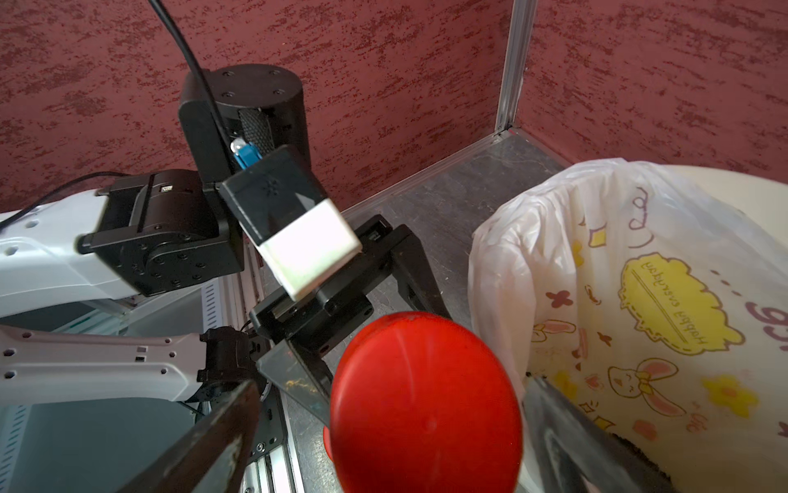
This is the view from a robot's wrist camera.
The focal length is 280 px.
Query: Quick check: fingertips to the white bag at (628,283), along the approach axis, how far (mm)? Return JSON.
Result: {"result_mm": 161}
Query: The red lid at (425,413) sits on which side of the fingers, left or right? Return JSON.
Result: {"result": "right"}
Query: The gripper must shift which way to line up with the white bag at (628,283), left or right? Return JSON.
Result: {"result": "right"}
